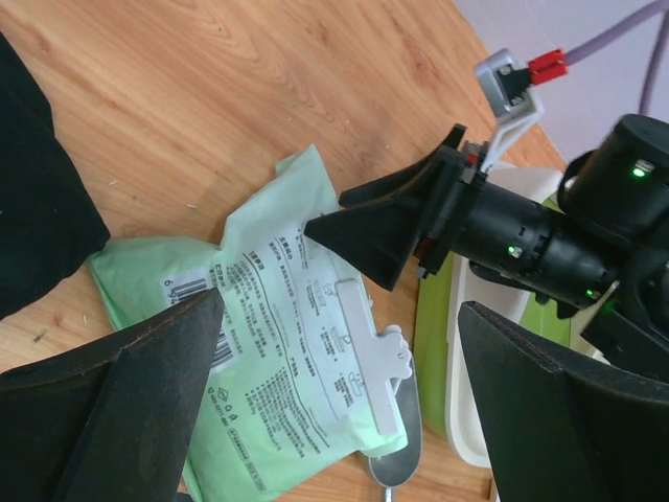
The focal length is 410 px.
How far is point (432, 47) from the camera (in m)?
0.572
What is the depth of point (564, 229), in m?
0.259
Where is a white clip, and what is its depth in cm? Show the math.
Position in the image: (384, 356)
Edge pixels: (357, 360), (407, 345)
Apparent size = √((407 - 357)² + (360 - 345)²) = 52 px
Actual size ≈ 4.6 cm
Depth = focal length · actual size / apparent size = 410 · 4.6 / 52 = 36.3 cm
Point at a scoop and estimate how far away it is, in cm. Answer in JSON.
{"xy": [391, 471], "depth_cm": 43.5}
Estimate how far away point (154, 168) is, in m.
0.332
